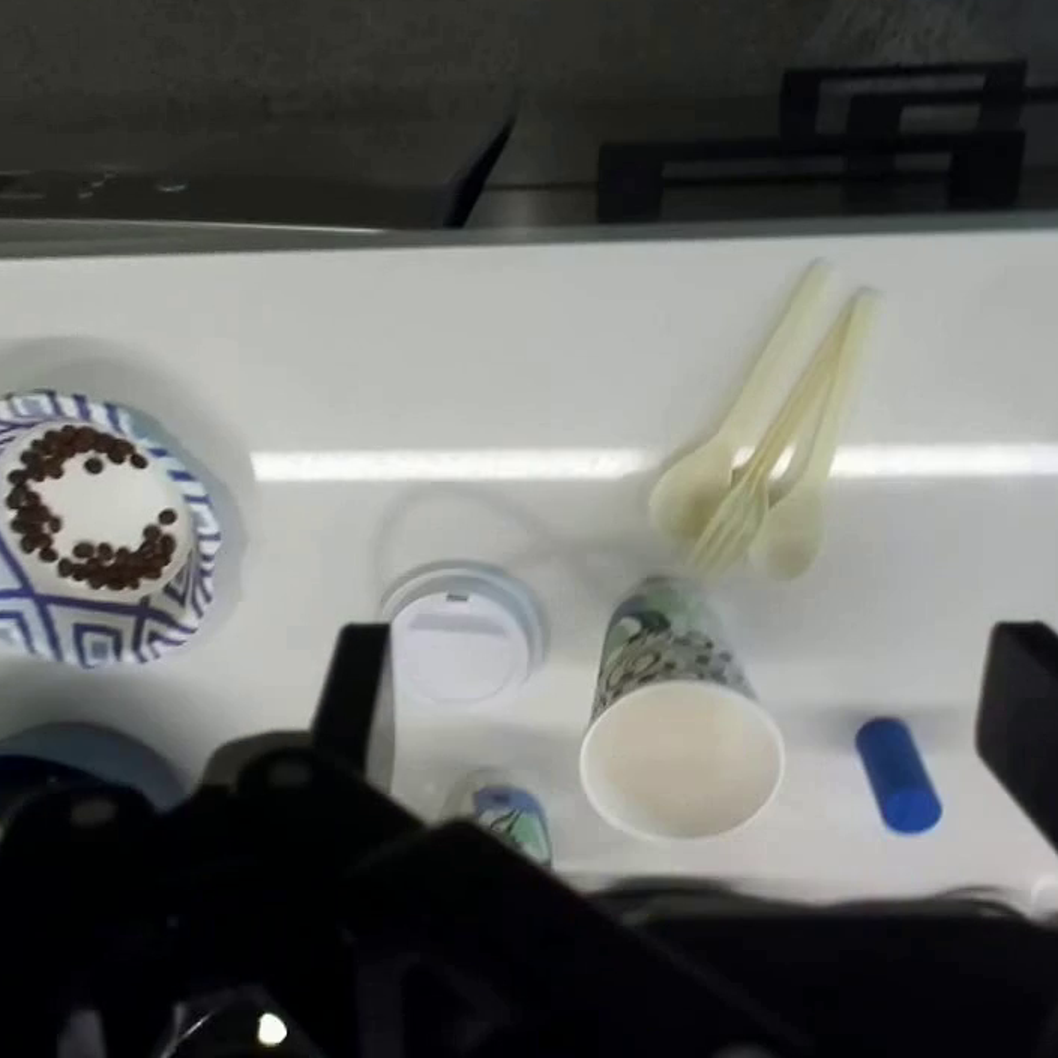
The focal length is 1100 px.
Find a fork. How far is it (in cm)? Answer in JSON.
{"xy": [728, 535], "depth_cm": 54.2}
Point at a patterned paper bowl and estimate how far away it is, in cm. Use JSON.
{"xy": [75, 625], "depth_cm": 57.5}
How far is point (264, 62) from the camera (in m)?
1.266
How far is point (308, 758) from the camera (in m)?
0.117
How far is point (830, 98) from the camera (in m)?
1.041
